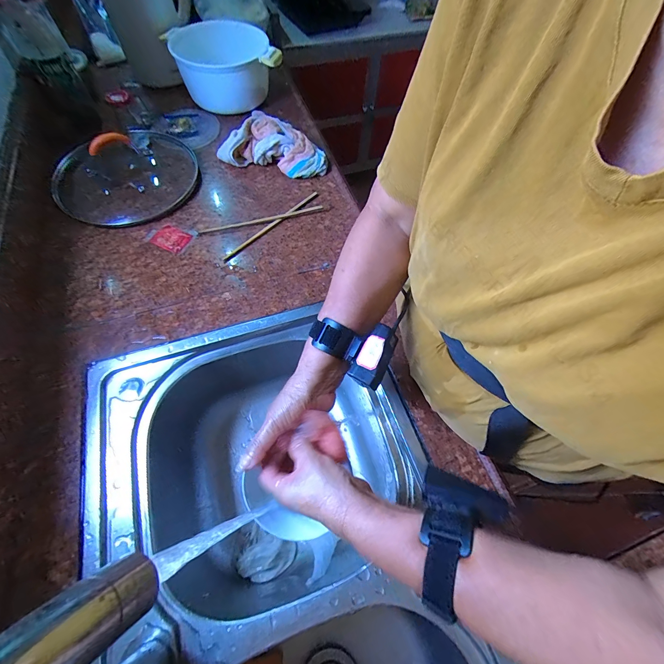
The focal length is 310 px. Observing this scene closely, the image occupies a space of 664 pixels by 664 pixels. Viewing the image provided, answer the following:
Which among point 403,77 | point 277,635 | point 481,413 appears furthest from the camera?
point 403,77

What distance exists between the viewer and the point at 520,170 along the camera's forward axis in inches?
7.08

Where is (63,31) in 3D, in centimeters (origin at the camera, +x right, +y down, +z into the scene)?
(-60.8, -68.2, 70.7)

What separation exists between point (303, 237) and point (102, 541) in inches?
20.26

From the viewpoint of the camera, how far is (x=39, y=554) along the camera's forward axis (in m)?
0.35

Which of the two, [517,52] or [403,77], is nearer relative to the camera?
[517,52]

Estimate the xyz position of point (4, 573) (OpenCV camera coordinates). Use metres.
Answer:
(-0.345, 0.255, 0.329)

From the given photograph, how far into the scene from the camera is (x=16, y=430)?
39.3 cm

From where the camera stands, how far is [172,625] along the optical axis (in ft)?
1.10

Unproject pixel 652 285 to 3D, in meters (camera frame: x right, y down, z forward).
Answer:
(0.136, -0.020, 0.132)

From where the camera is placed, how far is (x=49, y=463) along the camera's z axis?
40.1 centimetres

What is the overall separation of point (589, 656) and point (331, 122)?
1.58 metres

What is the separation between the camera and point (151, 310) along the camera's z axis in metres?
0.50

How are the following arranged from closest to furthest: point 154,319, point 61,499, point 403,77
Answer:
1. point 61,499
2. point 154,319
3. point 403,77

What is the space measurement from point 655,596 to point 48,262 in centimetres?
76.7

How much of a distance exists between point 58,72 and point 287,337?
0.72 metres

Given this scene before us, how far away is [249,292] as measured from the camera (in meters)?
0.52

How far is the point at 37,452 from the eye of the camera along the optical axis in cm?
40.0

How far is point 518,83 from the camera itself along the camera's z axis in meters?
0.16

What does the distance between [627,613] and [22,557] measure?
53.5 cm

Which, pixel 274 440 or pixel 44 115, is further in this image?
pixel 44 115

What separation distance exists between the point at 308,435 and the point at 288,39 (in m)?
1.30

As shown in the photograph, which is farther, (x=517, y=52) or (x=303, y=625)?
(x=303, y=625)
